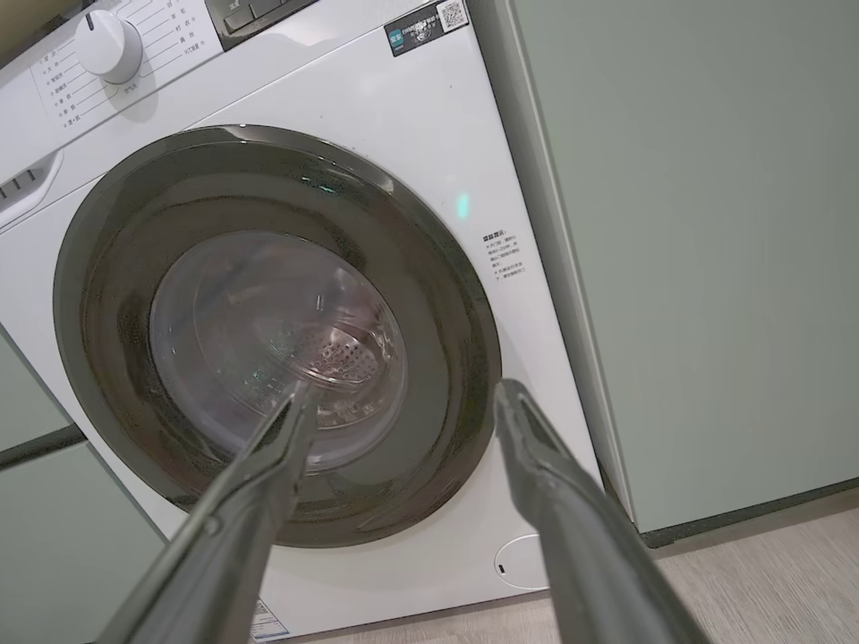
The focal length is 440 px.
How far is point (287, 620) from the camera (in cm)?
67.3
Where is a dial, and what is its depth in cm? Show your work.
Position in the image: (107, 43)
Opposite edges: (76, 29), (140, 65)
Size in pixels = √((140 − 76)² + (65 − 29)²) = 73 px
Real size ≈ 6.4 cm
Distance from the camera = focal length × real size / size in pixels = 440 × 6.4 / 73 = 38.6 cm
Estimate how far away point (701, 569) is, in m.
0.574
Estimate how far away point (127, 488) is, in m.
0.602
